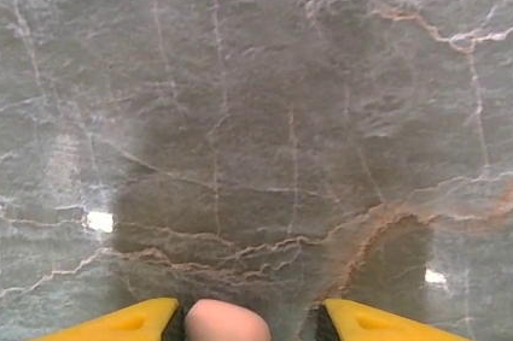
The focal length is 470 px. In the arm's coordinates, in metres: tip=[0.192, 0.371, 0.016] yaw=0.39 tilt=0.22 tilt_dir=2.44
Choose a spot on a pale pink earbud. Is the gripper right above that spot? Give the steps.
Pale pink earbud: pixel (225, 339)
Going straight down, the gripper lands at: (251, 319)
Error right in the image: about -0.004 m
Error up in the image: about 0.000 m
Image right, in the arm's axes = (cos(yaw), sin(yaw)) = (cos(0.39), sin(0.39)) = (0.925, 0.380)
Image up, in the arm's axes = (-sin(yaw), cos(yaw)) = (-0.380, 0.925)
Move = error right * image right + error up * image up = -0.004 * (0.925, 0.380) + 0.000 * (-0.380, 0.925) = (-0.004, -0.002) m
Target = tip + move = (0.192, 0.371) + (-0.004, -0.002) = (0.188, 0.369) m
Length of the move = sqrt((-0.004)^2 + (-0.002)^2) = 0.004 m
Lined up (within 0.02 m)? 0.004 < 0.02, so yes
